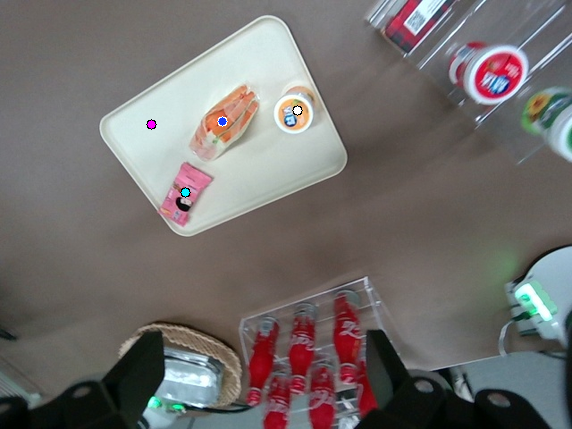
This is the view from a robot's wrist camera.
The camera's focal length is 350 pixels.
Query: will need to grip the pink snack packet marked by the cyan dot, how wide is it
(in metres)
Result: 0.049 m
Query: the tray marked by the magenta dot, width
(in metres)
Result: 0.269 m
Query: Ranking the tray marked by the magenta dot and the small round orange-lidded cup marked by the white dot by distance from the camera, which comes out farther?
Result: The tray
